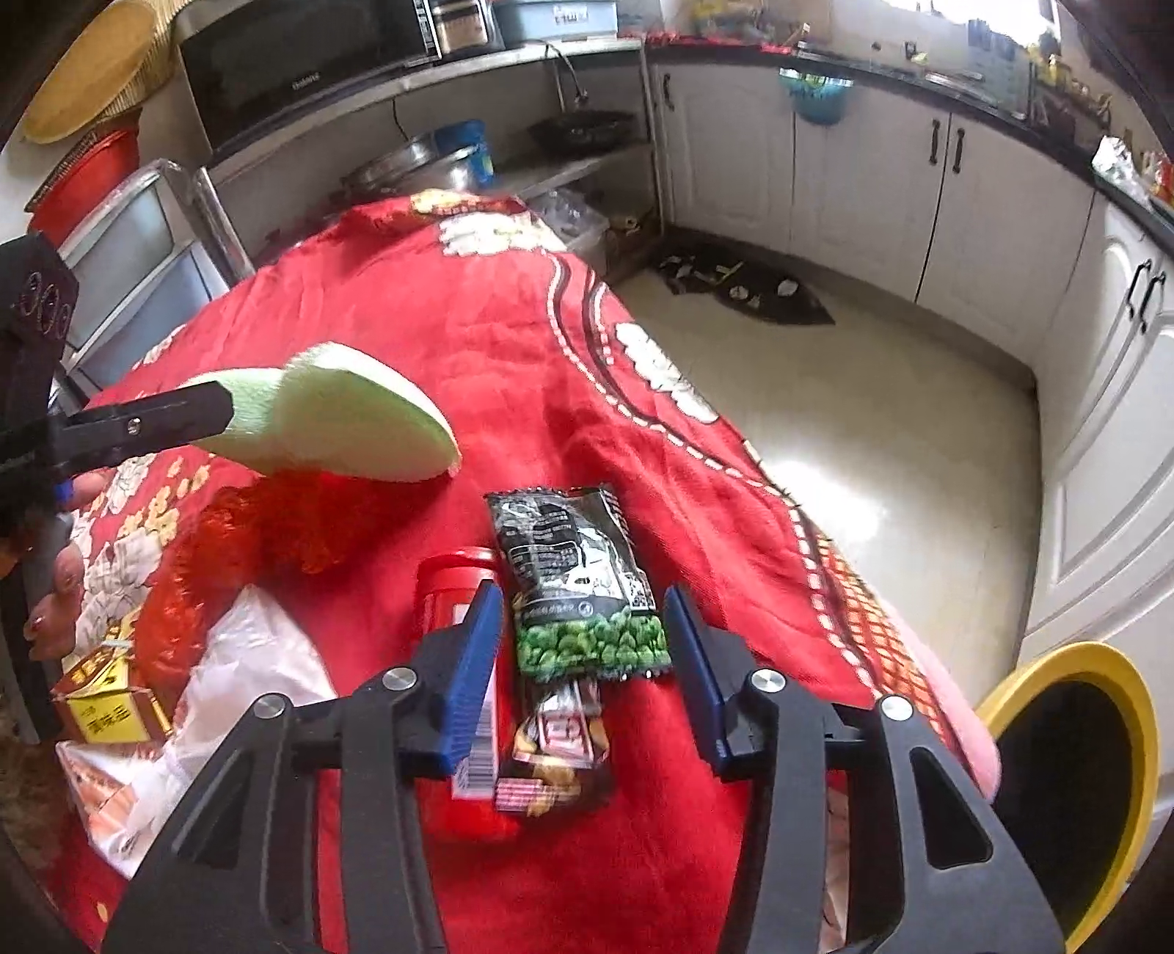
Operator: How wide do my fingers need to spread to hold the black pea snack packet at pixel (x=585, y=610), in centimeters? Roughly is fine.
Robot: 4
Operator: camera to the black pea snack packet at pixel (x=585, y=610) distance pls
Use centimeters. Roughly is fine.
Robot: 13
Operator: Camera distance of the red container at pixel (x=458, y=809), in centimeters? Roughly is fine.
Robot: 9
Operator: If I drew a straight line from the black pea snack packet at pixel (x=585, y=610) to the red container at pixel (x=458, y=809), how long would it be, in centimeters? Roughly is fine.
Robot: 7
